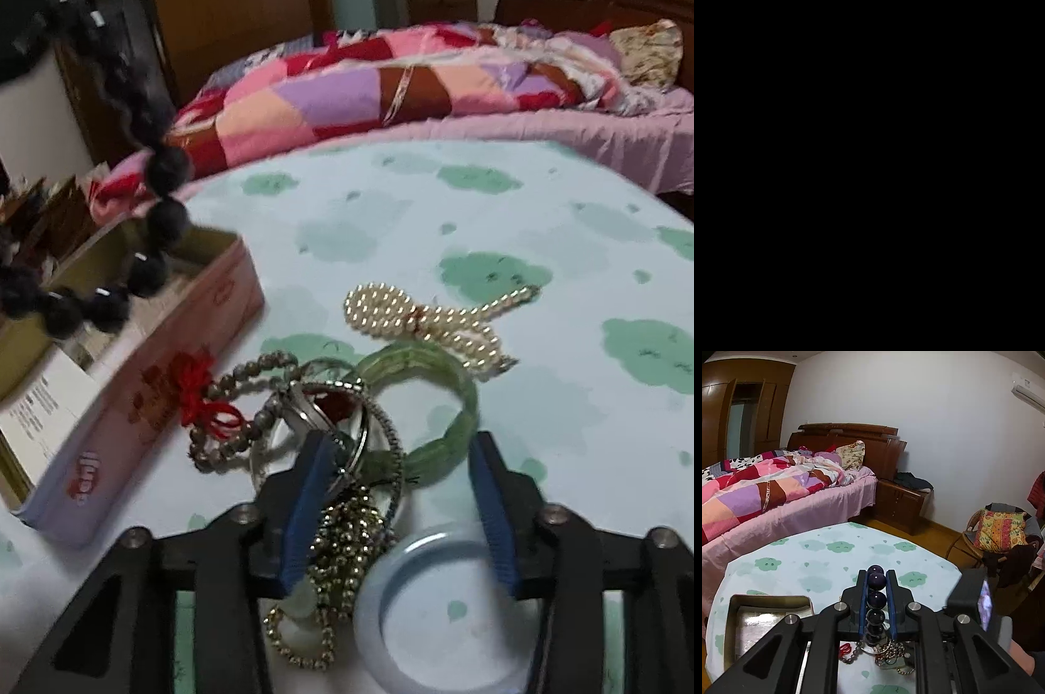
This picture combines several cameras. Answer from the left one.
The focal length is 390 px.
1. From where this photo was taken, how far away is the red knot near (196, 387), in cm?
The red knot near (196, 387) appears at a camera distance of 18.4 cm.
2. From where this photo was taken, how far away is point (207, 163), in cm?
Point (207, 163) appears at a camera distance of 76.2 cm.
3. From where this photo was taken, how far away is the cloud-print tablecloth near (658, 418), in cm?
The cloud-print tablecloth near (658, 418) appears at a camera distance of 13.0 cm.
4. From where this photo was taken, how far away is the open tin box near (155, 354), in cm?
The open tin box near (155, 354) appears at a camera distance of 17.2 cm.
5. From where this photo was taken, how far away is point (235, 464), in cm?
Point (235, 464) appears at a camera distance of 16.5 cm.
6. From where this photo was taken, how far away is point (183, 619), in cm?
Point (183, 619) appears at a camera distance of 11.7 cm.
